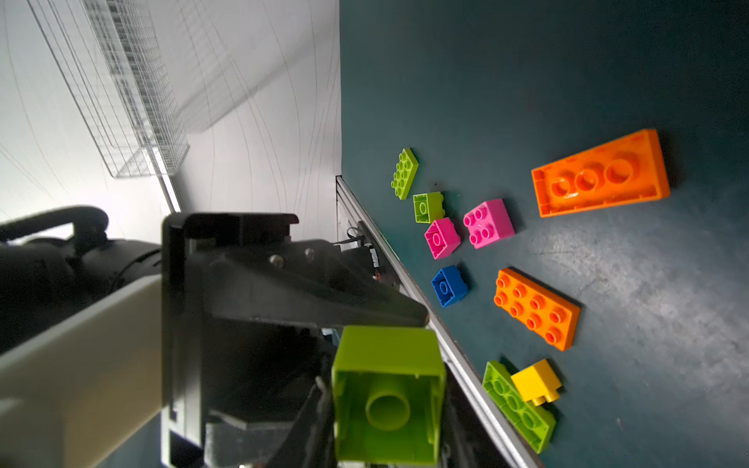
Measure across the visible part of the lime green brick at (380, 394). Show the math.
Physical size ≈ 3.2 cm
Opposite edges: (333, 393), (444, 397)
Apparent size = sqrt((444 - 333)^2 + (397 - 393)^2) = 111 px
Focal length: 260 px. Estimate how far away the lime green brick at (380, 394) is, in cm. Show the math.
Depth = focal length * physical size / apparent size = 260 * 3.2 / 111 = 7.5 cm
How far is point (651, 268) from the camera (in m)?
0.144
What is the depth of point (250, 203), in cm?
69.7
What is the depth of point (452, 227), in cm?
28.9
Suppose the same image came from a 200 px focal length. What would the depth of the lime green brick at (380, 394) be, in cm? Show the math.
Depth = focal length * physical size / apparent size = 200 * 3.2 / 111 = 5.8 cm
